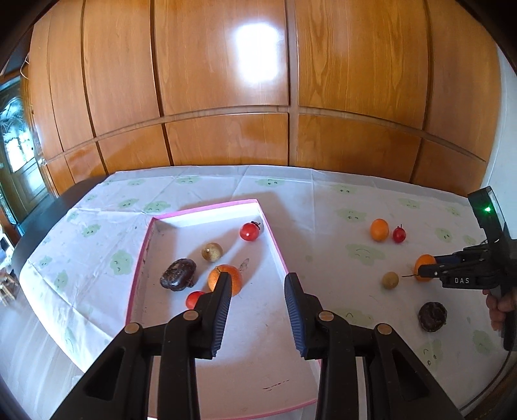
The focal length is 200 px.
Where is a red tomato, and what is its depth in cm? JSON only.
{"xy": [250, 231], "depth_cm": 28.7}
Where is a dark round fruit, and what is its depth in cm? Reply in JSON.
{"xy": [178, 277], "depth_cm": 21.2}
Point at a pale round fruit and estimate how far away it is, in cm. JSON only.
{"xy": [212, 251], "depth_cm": 25.5}
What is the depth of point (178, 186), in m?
0.454
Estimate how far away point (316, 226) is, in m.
0.326
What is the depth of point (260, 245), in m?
0.290
